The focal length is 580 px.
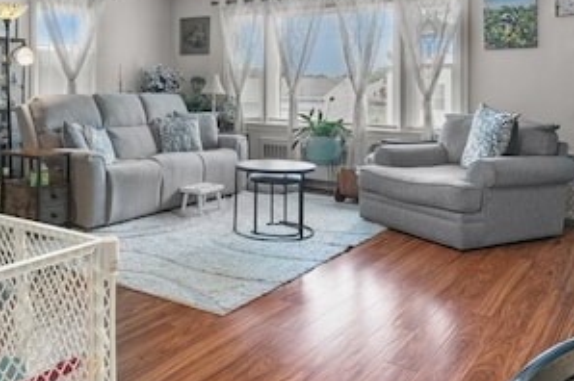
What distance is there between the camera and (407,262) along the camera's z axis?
3886mm

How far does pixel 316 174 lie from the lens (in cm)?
619

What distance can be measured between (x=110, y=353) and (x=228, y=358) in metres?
1.05

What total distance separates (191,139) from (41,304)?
421 centimetres

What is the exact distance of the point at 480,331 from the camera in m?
2.87

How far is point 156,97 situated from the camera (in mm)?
5746

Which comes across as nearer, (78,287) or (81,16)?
(78,287)

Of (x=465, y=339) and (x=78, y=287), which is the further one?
(x=465, y=339)

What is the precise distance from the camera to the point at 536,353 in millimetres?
2657

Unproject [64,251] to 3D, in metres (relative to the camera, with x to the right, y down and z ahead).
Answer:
(-0.49, 0.13, 1.26)

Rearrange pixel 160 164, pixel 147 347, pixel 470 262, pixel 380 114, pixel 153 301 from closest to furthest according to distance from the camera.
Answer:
1. pixel 147 347
2. pixel 153 301
3. pixel 470 262
4. pixel 160 164
5. pixel 380 114

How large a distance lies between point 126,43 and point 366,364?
4887mm

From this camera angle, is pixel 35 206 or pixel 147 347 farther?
pixel 35 206

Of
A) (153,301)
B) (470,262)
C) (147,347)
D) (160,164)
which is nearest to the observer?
(147,347)

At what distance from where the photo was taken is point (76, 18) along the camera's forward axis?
18.1ft

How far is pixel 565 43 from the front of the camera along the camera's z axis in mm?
4908

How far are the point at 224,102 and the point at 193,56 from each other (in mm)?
762

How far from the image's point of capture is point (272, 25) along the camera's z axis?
6204 mm

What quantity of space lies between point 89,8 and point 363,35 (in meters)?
2.79

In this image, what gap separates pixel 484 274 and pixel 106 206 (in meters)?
2.62

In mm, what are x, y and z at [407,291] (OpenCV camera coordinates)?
(615, 516, 3355)

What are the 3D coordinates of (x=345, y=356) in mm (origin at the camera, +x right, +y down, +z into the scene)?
(216, 656, 2546)

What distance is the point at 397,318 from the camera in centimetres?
298
